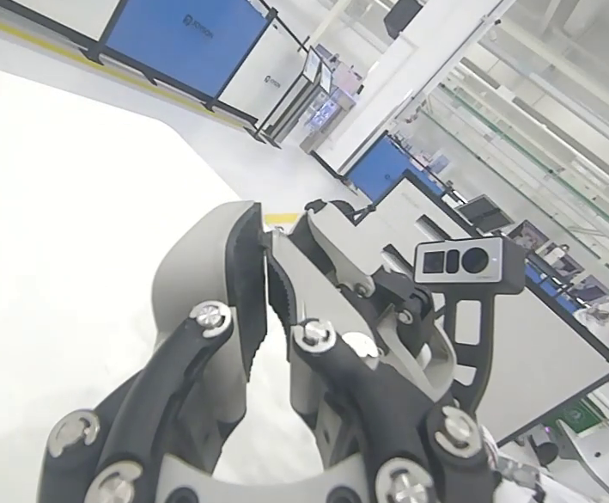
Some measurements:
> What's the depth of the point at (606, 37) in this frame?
Roughly 373 centimeters
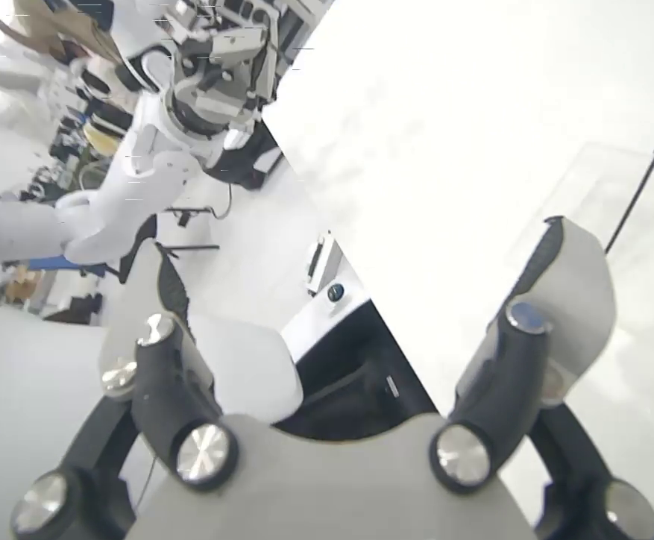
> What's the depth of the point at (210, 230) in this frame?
Roughly 239 centimeters
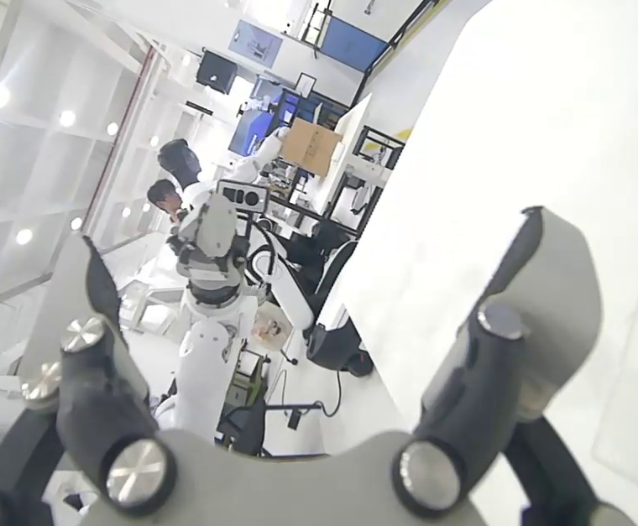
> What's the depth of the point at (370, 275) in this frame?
Roughly 66 centimeters
